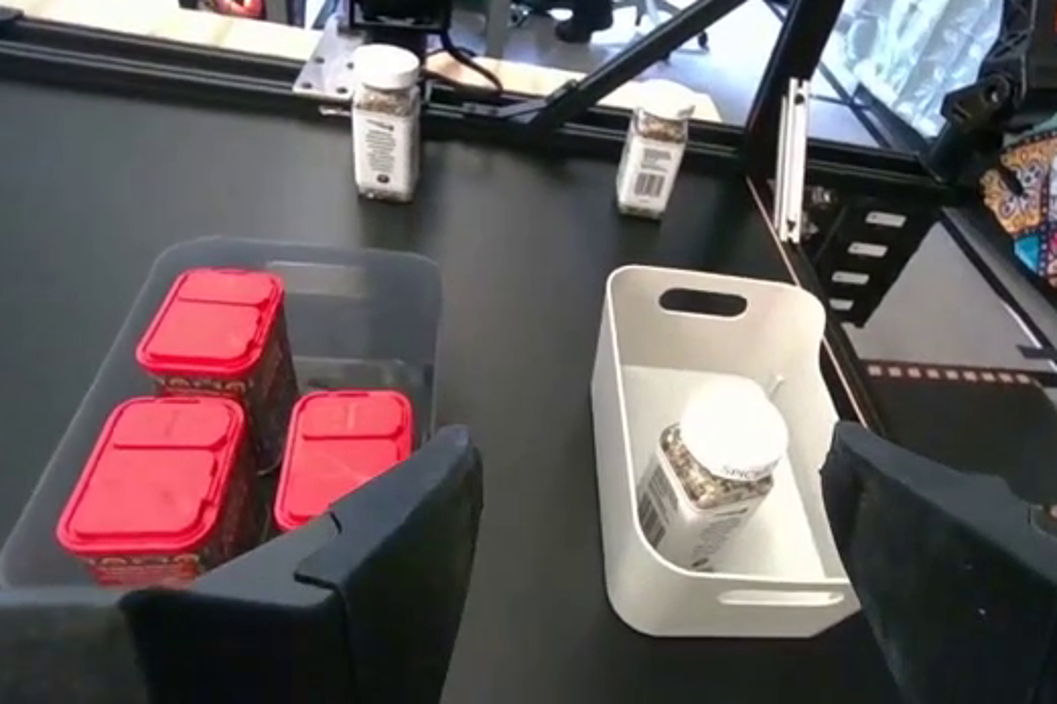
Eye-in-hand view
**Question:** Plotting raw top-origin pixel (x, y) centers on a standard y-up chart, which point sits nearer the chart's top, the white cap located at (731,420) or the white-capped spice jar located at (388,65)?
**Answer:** the white cap

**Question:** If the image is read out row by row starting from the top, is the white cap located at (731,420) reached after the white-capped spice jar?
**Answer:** yes

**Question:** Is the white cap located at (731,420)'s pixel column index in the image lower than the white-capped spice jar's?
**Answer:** no

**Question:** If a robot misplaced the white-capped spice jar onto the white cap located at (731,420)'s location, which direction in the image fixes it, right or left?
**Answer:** left

